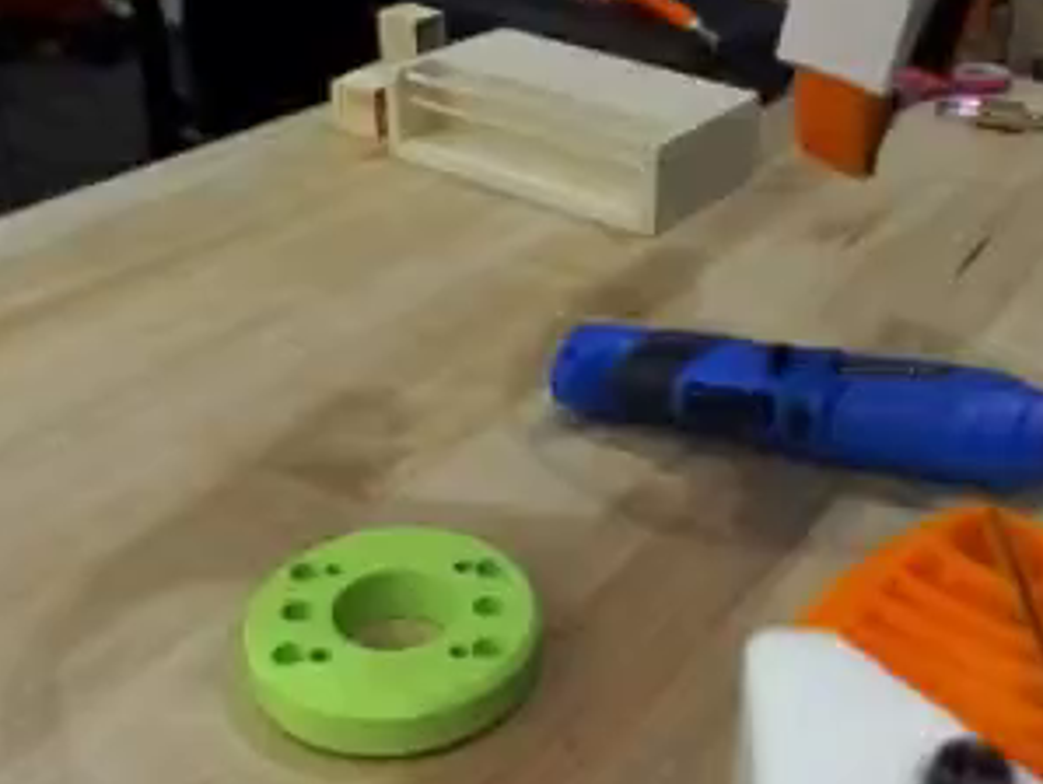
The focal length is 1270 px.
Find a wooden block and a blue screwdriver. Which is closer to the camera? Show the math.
Wooden block: at (607, 138), depth ≈ 67.0 cm
Blue screwdriver: at (911, 418), depth ≈ 47.8 cm
Compare the depths: 47.8 < 67.0
Answer: blue screwdriver
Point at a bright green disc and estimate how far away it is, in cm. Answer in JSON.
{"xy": [397, 614], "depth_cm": 40.9}
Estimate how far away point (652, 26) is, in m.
0.805
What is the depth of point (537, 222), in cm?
68.3
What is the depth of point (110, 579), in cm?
42.2
